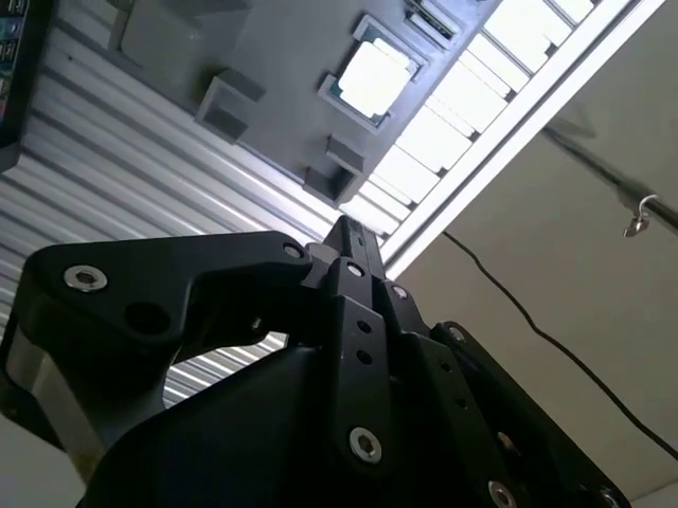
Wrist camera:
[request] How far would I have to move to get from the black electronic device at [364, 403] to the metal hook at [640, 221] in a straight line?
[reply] around 0.544 metres
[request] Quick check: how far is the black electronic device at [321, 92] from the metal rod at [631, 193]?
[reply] around 0.392 metres
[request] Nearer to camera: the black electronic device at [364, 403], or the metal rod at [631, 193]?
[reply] the black electronic device
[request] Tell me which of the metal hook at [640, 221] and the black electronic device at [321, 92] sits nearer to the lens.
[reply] the black electronic device
